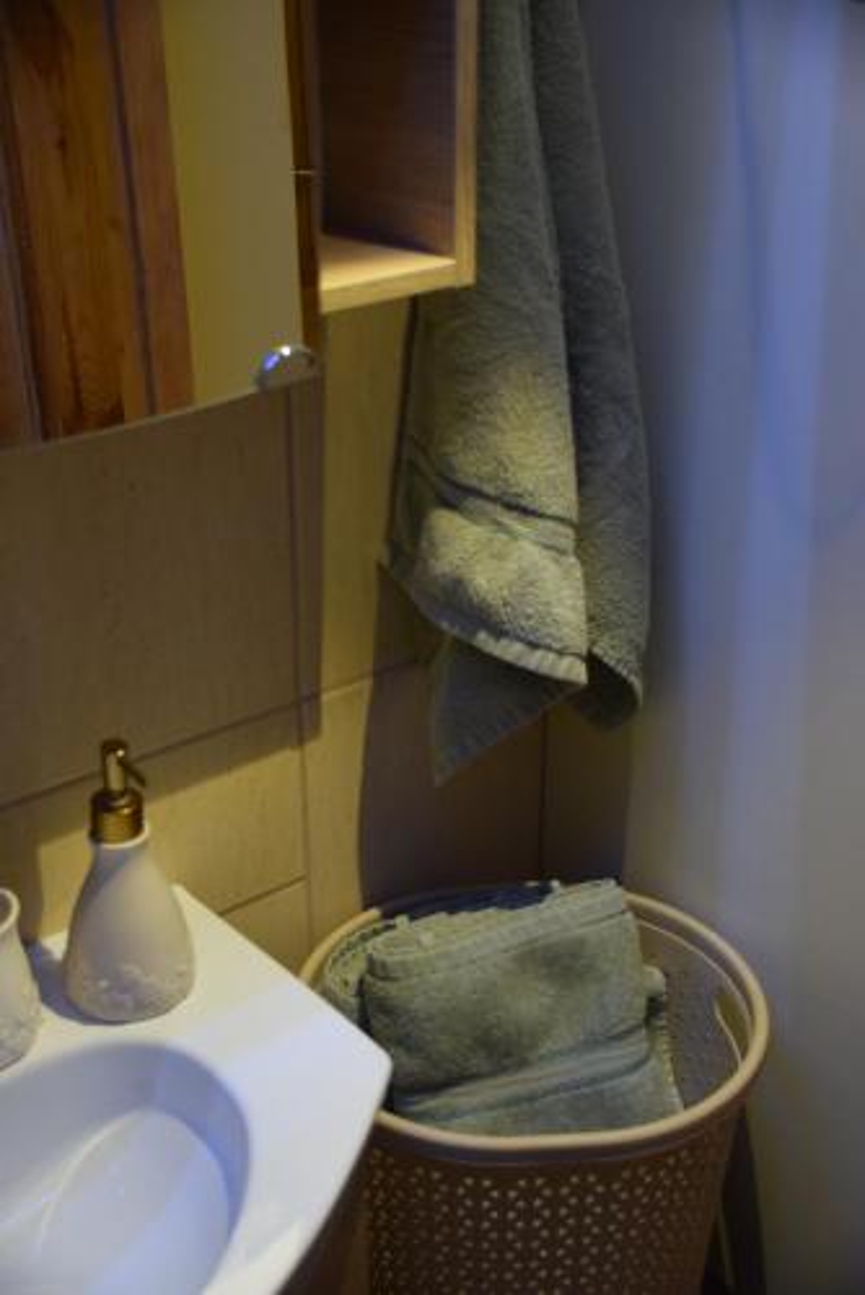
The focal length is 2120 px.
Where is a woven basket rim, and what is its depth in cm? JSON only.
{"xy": [586, 1140], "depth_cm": 163.3}
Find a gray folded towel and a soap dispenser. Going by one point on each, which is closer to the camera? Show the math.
Gray folded towel: at (514, 1013), depth ≈ 171.2 cm
Soap dispenser: at (125, 910), depth ≈ 152.3 cm
Depths: 152.3 < 171.2
Answer: soap dispenser
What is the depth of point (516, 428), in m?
1.59
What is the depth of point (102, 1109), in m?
1.55
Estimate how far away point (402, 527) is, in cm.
171.8
